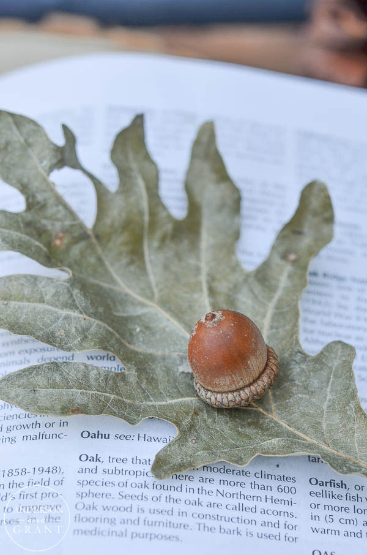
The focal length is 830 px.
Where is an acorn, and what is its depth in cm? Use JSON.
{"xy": [230, 359], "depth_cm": 18.2}
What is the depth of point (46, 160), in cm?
21.3
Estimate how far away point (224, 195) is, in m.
0.227
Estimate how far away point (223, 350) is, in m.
0.182
